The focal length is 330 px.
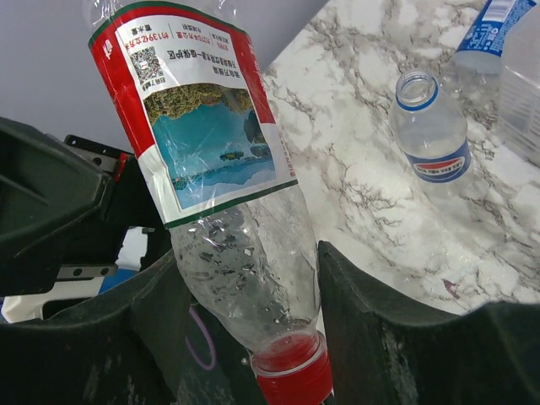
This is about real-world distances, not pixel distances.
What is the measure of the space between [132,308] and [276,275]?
0.162 feet

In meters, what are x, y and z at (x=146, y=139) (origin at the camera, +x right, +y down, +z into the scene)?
(-0.038, -0.020, 0.099)

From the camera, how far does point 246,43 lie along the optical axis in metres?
0.12

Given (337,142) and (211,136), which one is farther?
(337,142)

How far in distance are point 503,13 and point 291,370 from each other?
1.586ft

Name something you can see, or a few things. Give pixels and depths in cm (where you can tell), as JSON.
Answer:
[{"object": "capless blue-label bottle", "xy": [430, 126], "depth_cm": 26.9}, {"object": "red-label bottle", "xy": [198, 126], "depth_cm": 9.9}, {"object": "wider clear bottle", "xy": [523, 84]}]

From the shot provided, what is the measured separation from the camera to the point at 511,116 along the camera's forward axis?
1.127 ft

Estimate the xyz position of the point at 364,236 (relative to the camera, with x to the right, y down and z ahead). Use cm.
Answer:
(13.2, 4.5, 47.4)

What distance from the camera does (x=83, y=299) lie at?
0.24 meters

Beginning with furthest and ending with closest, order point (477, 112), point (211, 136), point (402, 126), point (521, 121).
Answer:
point (477, 112) → point (521, 121) → point (402, 126) → point (211, 136)

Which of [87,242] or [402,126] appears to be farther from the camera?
[402,126]

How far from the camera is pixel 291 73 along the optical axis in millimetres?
631

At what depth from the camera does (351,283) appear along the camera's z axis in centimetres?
9.1

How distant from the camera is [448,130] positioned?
27.2 cm

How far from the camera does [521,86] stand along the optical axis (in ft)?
0.95

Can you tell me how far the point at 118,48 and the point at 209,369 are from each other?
564 millimetres

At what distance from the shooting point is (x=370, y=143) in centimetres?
50.6
